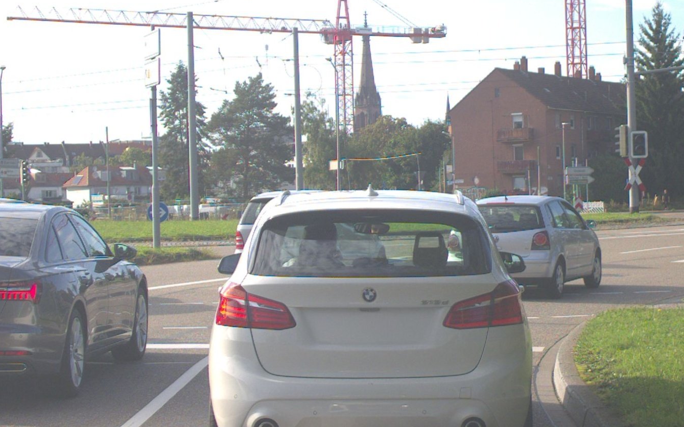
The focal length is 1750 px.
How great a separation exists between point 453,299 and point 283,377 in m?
0.95

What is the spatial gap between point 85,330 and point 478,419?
5.01 metres

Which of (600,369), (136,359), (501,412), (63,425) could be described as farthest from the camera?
(136,359)

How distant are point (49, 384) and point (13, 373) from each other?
66 centimetres

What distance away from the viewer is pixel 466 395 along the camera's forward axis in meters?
8.84

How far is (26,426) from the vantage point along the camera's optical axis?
11.8 m

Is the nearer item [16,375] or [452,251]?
[452,251]

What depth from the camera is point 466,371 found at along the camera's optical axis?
892cm

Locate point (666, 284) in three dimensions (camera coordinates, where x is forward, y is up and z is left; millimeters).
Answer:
(27422, -1109, -5114)

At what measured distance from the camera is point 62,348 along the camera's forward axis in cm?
1218

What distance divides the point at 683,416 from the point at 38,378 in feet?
14.8

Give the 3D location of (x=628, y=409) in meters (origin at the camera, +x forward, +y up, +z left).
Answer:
(11.09, -1.24, -1.82)

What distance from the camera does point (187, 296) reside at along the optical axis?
25814mm

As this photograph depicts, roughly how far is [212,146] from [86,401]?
2283 inches

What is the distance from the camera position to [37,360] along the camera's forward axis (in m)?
12.0

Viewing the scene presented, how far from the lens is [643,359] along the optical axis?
13930 mm

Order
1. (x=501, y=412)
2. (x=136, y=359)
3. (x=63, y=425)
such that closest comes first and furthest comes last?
(x=501, y=412) → (x=63, y=425) → (x=136, y=359)

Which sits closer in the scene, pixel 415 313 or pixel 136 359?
pixel 415 313

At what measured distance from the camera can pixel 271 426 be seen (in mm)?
8863

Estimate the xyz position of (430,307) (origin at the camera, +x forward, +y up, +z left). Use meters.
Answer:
(8.90, -0.48, -0.45)

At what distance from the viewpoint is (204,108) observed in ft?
231

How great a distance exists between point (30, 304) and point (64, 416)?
0.81m

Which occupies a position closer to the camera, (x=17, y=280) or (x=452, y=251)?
(x=452, y=251)
